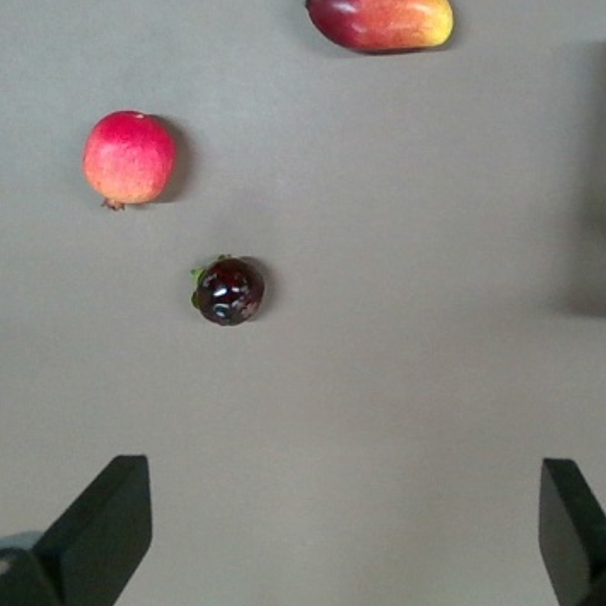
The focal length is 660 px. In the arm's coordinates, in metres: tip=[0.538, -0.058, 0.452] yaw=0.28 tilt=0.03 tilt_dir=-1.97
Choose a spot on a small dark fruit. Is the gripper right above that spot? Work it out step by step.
Small dark fruit: pixel (227, 296)
Where the gripper would land: (385, 254)
Offset right in the image ≈ -0.138 m
Offset up in the image ≈ -0.030 m
Image right, in the arm's axes = (cos(yaw), sin(yaw)) = (cos(0.28), sin(0.28)) = (0.961, 0.276)
Image up, in the arm's axes = (-sin(yaw), cos(yaw)) = (-0.276, 0.961)
Move = offset right · image right + offset up · image up = -0.138 · (0.961, 0.276) + (-0.030) · (-0.276, 0.961) = (-0.124, -0.067) m
Target = tip + move = (0.538, -0.058) + (-0.124, -0.067) = (0.414, -0.125) m
Distance to move = √((-0.124)² + (-0.067)²) = 0.141 m
Lined up (within 0.02 m)? 0.141 ≥ 0.02, so no
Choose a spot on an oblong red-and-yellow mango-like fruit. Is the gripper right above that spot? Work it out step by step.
Oblong red-and-yellow mango-like fruit: pixel (371, 9)
Where the gripper would land: (385, 254)
Offset right in the image ≈ -0.007 m
Offset up in the image ≈ 0.208 m
Image right, in the arm's axes = (cos(yaw), sin(yaw)) = (cos(0.28), sin(0.28)) = (0.961, 0.276)
Image up, in the arm's axes = (-sin(yaw), cos(yaw)) = (-0.276, 0.961)
Move = offset right · image right + offset up · image up = -0.007 · (0.961, 0.276) + 0.208 · (-0.276, 0.961) = (-0.064, 0.198) m
Target = tip + move = (0.538, -0.058) + (-0.064, 0.198) = (0.474, 0.140) m
Distance to move = √((-0.064)² + 0.198²) = 0.208 m
Lined up (within 0.02 m)? 0.208 ≥ 0.02, so no
